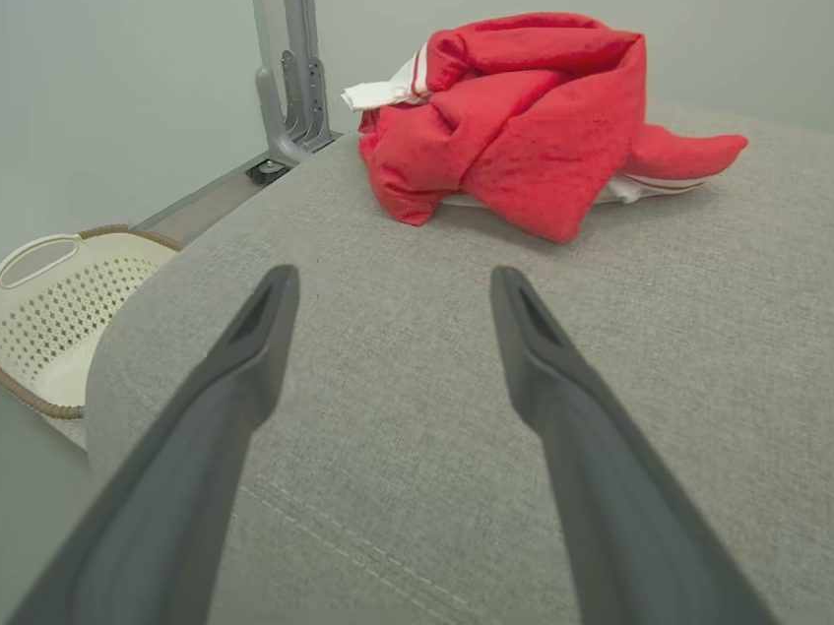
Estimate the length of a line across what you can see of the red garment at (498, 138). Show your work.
Physical size ~ 15.8 cm
Endpoints: (375, 195), (645, 71)
Size in pixels = sqrt((645 - 375)**2 + (195 - 71)**2) = 297 px
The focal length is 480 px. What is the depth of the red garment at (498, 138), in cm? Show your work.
Distance = focal length * physical size / size in pixels = 480 * 15.8 / 297 = 25.5 cm
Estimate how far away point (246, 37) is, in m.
0.81
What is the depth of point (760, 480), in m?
0.17
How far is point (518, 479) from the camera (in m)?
0.18
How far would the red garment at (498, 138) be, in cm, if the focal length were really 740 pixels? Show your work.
Distance = focal length * physical size / size in pixels = 740 * 15.8 / 297 = 39.4 cm
